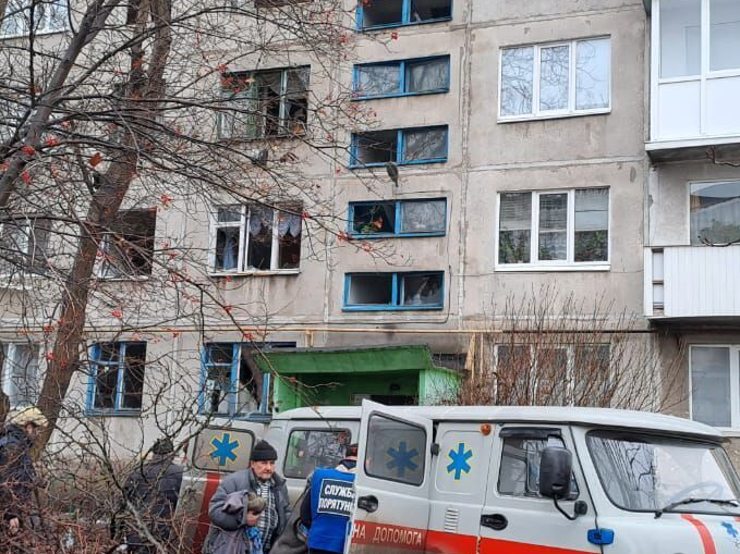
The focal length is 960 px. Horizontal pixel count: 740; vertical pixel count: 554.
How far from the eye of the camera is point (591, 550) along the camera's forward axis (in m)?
6.23

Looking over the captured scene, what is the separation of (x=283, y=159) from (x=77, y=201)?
2.16 metres

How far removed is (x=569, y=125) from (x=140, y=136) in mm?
11961

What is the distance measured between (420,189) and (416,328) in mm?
2976

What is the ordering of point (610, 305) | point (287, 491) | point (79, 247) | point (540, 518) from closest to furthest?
point (540, 518), point (287, 491), point (79, 247), point (610, 305)

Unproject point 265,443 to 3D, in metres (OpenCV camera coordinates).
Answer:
(-0.81, 1.29, 7.47)

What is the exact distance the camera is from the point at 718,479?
23.2ft

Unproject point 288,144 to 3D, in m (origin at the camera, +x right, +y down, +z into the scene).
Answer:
(-0.99, -1.61, 11.74)

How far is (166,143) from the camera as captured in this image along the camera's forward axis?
9.22 meters

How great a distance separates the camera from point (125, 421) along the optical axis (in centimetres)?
2014

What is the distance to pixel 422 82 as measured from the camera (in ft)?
67.9

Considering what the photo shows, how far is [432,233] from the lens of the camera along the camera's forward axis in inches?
768

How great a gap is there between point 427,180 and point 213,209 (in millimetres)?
10312

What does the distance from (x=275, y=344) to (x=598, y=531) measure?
14.4 m

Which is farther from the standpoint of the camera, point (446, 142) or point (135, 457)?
point (446, 142)

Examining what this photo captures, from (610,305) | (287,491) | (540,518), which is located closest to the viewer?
(540,518)

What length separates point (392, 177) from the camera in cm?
1948

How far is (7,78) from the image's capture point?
1042 centimetres

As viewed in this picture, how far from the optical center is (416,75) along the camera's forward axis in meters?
20.8

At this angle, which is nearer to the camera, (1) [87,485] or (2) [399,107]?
(1) [87,485]

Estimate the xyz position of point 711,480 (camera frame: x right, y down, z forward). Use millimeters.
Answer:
(2502, 1495, 7011)

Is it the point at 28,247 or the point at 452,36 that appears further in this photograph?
the point at 452,36

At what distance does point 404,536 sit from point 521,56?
47.4ft
